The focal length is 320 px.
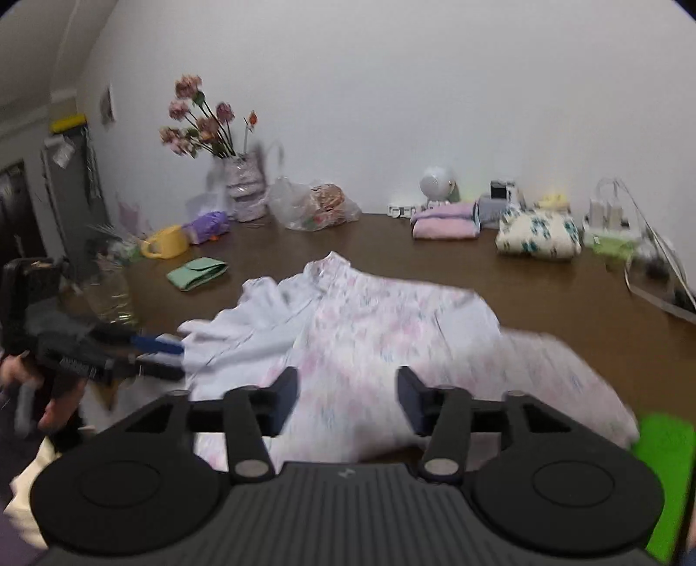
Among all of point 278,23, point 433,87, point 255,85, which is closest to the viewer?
point 433,87

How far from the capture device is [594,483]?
0.134 feet

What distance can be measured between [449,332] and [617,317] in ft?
0.776

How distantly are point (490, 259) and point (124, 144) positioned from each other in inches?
91.96

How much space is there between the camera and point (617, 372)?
0.238m

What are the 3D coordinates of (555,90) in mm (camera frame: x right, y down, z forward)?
(427, -435, 474)

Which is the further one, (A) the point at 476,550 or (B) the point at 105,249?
(B) the point at 105,249

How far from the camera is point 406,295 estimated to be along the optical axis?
0.401 metres

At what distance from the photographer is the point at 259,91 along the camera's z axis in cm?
88.6

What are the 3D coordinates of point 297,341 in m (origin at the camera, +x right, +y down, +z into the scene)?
(-0.059, 0.047, 0.362)

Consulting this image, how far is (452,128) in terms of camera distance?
0.653 meters

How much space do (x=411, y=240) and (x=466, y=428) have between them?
588 mm

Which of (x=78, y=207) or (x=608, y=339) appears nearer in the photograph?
(x=608, y=339)

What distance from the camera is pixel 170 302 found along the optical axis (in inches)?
21.82

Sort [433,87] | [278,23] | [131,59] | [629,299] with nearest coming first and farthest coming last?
[629,299]
[433,87]
[278,23]
[131,59]

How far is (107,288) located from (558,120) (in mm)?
931

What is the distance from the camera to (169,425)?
6.8 centimetres

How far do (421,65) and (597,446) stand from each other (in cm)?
81.1

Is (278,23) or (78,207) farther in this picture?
(78,207)

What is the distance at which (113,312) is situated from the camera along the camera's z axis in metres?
0.463

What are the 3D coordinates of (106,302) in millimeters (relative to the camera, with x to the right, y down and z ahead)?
(-423, 5, 451)

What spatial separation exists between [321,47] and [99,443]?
3.214 feet

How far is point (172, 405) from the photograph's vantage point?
0.260ft
